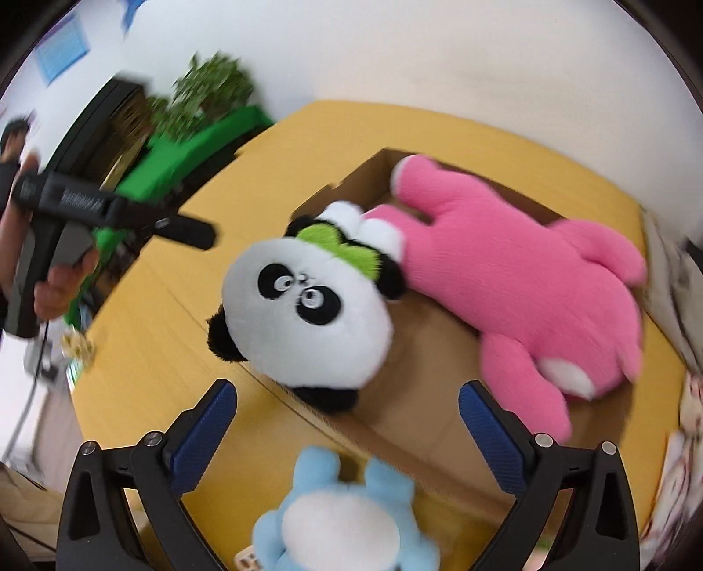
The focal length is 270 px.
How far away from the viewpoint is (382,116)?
0.615 m

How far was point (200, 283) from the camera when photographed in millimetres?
412

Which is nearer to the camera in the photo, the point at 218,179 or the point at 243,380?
the point at 243,380

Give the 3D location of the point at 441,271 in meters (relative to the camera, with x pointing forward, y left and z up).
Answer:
(0.247, -0.088, 0.027)

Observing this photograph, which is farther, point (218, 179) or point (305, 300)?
point (218, 179)

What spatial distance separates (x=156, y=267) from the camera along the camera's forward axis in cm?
45.7

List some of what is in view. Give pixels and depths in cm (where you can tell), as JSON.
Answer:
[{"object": "cardboard box", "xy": [439, 444], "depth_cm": 22.4}, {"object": "white belly", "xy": [346, 514]}]

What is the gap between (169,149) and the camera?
84.5 cm

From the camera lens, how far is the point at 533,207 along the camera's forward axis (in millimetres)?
263

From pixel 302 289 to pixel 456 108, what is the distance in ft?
2.326

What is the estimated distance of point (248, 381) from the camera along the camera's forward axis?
0.323 meters

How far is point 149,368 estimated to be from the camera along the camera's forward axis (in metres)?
0.354

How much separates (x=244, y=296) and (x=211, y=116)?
3.579ft

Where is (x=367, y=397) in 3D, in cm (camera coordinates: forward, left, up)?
(26.4, -1.9, -10.0)

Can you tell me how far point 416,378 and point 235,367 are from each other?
9.21 inches

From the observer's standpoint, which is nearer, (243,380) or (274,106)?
(243,380)

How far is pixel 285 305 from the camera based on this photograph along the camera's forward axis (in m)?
0.197

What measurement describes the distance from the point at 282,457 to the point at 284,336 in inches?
6.75
